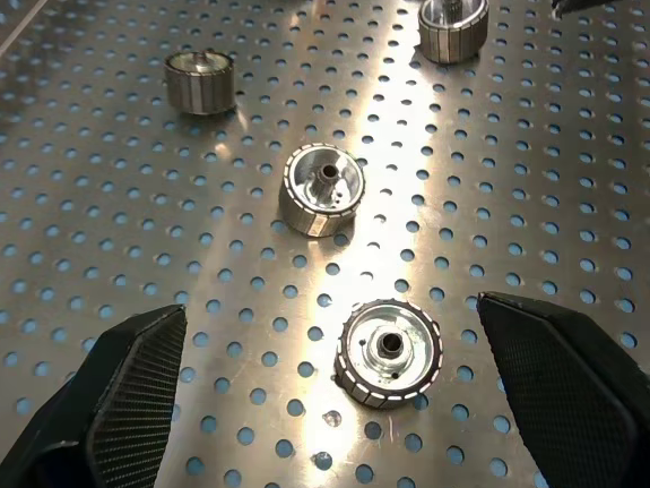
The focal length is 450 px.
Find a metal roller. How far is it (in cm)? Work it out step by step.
Location: (455, 14)
Opposite edges: (419, 24), (487, 24)
Span in the image = 487 - 419 = 68 px
Actual span ≈ 4.1 cm
Depth = focal length * actual span / span in the image = 450 * 4.1 / 68 = 27.1 cm
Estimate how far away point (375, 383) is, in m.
0.178
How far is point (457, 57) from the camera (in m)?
0.277
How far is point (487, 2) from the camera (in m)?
0.269
